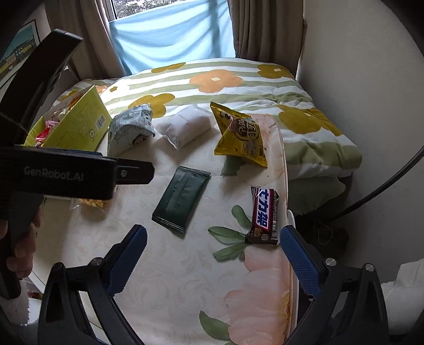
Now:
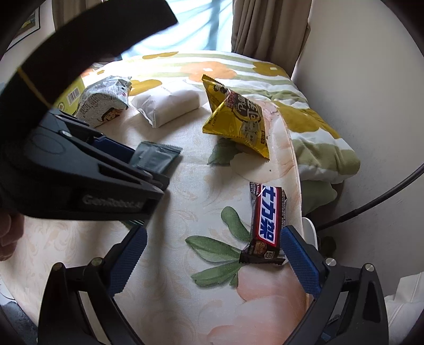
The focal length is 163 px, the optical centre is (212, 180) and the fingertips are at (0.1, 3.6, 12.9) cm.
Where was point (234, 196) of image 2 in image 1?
[240, 197]
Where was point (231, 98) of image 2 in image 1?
[233, 124]
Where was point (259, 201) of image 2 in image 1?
[256, 199]
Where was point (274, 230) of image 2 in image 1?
[267, 219]
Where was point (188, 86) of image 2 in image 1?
[200, 111]
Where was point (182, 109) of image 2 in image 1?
[198, 132]
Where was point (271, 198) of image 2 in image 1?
[265, 197]
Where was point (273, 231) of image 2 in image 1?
[267, 220]
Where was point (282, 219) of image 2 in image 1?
[273, 212]
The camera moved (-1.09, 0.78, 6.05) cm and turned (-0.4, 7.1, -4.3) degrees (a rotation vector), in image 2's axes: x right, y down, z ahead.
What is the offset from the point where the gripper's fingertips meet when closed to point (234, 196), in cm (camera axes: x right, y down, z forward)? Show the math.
Same point in image 1: (240, 197)
Lens distortion: small
Without the rotation = (240, 197) rotated by (0.4, -7.1, 4.3) degrees = (218, 197)
Shift in x = 218 - 234 = -16 px
Pixels from centre = 218 - 212 = 6 px
Depth = (focal length * move right - pixels from centre * move ahead) / shift = (163 * (-1.09) - 6 * 6.05) / (-16) = (-177.67 - 36.3) / (-16) = -213.97 / (-16) = 13.4 cm
Right of the camera = (x - centre x) * depth / focal length = (234 - 212) * 13.4 / 163 = 1.8 cm
Down from the camera = (y - centre y) * depth / focal length = (196 - 180) * 13.4 / 163 = 1.3 cm
From the fingertips = (right, down, depth) - fingertips = (1.8, 1.3, 13.4) - (0.1, 3.6, 12.9) = (1.7, -2.3, 0.5) cm
Between the fingers? no
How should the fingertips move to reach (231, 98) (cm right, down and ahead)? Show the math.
Same point in image 1: (233, 124)
Lens distortion: too large to triangulate
Depth ~ 14.6 cm
Right of the camera ~ 1.9 cm
Down from the camera ~ -8.1 cm
From the fingertips = (right, down, depth) - fingertips = (1.9, -8.1, 14.6) - (0.1, 3.6, 12.9) = (1.8, -11.7, 1.7) cm
Between the fingers? no
